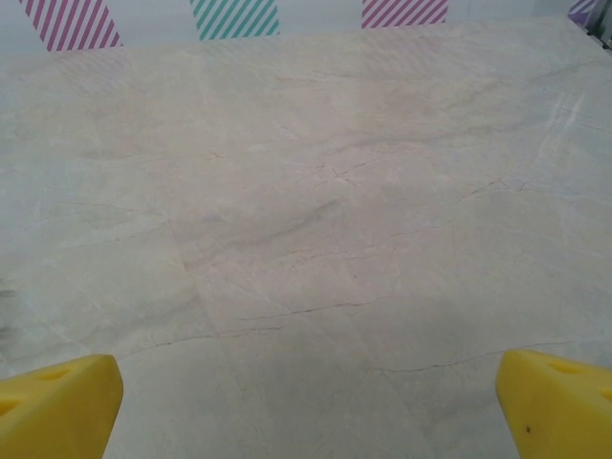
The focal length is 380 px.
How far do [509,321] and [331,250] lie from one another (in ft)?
0.298

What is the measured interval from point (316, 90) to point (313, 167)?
9.7cm

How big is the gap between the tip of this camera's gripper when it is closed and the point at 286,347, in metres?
0.080

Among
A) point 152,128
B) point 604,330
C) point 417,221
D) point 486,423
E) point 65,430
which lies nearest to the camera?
point 65,430

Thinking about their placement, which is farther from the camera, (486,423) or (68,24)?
(68,24)

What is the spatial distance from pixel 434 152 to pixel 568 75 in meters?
0.154

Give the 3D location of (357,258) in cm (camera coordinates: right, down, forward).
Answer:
(2.9, 1.5, 19.9)

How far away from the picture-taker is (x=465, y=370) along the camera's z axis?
0.518 feet

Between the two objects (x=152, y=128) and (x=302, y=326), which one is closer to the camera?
(x=302, y=326)

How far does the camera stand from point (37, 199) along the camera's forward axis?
0.248 meters

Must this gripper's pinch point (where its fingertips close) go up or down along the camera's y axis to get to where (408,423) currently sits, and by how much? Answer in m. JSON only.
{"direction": "down", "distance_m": 0.040}

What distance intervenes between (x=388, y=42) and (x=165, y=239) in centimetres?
28.4

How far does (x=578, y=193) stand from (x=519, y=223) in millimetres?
46

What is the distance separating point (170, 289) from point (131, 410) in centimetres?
5.9

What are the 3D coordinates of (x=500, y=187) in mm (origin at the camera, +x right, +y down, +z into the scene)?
(120, -26, 224)

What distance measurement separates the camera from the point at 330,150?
0.848 feet

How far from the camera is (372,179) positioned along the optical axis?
237 mm

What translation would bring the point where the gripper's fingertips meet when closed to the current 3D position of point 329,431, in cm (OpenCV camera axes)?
(0.9, 4.4, 5.4)

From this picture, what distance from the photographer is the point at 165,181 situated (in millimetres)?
250

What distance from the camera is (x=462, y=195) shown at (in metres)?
0.223

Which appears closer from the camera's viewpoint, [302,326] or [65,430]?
[65,430]

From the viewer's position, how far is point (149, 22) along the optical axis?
0.394m

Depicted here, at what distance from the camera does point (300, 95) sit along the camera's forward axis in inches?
12.11

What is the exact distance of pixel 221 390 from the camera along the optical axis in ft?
0.524

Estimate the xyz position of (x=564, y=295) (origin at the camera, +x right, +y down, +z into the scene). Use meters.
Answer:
(0.125, 0.031, 0.176)

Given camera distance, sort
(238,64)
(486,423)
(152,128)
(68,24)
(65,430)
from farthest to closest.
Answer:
(68,24)
(238,64)
(152,128)
(486,423)
(65,430)

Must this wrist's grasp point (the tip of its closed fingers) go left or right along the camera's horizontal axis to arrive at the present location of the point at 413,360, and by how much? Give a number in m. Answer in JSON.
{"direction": "right", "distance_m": 0.047}
